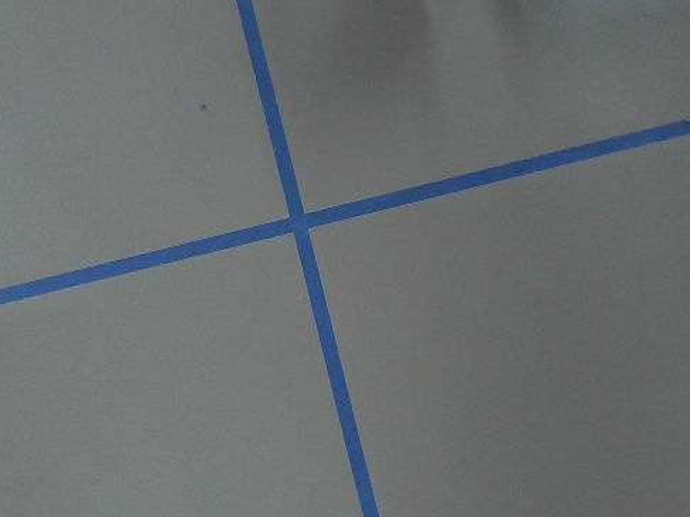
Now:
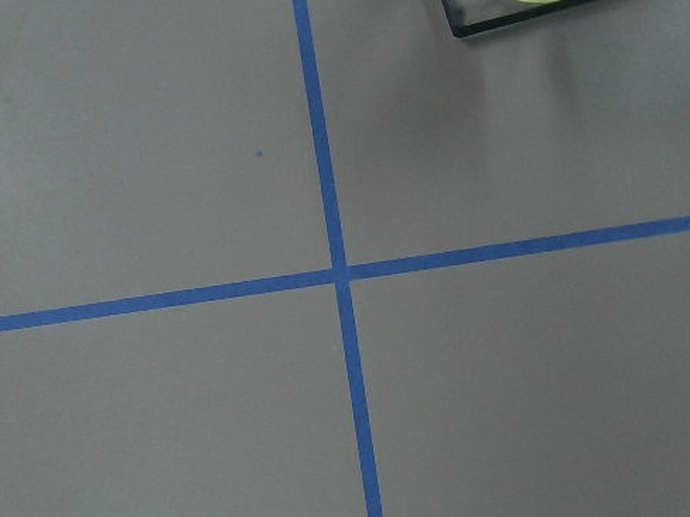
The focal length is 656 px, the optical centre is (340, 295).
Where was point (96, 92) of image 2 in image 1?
[26, 58]
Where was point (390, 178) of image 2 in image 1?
[341, 119]
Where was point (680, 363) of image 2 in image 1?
[650, 280]
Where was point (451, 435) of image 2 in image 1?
[427, 375]
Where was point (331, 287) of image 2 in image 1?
[290, 237]
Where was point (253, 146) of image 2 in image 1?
[196, 99]
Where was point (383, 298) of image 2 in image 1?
[345, 243]
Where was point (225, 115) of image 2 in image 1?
[163, 69]
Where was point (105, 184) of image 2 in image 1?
[45, 153]
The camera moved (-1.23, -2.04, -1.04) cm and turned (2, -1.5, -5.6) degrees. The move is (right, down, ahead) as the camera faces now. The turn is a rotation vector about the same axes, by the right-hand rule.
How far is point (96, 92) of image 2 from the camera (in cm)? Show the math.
Match in image 1: (26, 58)
Lens distortion: small
Corrected for the turn = (26, 58) rotated by (-2, 1.5, 5.6) degrees = (73, 58)
Shift in y = 58 − 92 = -34 px
Pixels from centre = 58 − 295 = -237 px
Depth = (focal length × move down − pixels from centre × move ahead) / shift = (656 × (-2.04) − (-237) × (-1.04)) / (-34) = (-1338.24 − 246.48) / (-34) = -1584.72 / (-34) = 46.6 cm
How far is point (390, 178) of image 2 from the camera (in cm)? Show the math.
Match in image 1: (341, 119)
Lens distortion: small
Corrected for the turn = (341, 119) rotated by (-2, 1.5, 5.6) degrees = (374, 145)
Shift in y = 145 − 178 = -33 px
Pixels from centre = 145 − 295 = -150 px
Depth = (focal length × move down − pixels from centre × move ahead) / shift = (656 × (-2.04) − (-150) × (-1.04)) / (-33) = (-1338.24 − 156) / (-33) = -1494.24 / (-33) = 45.3 cm
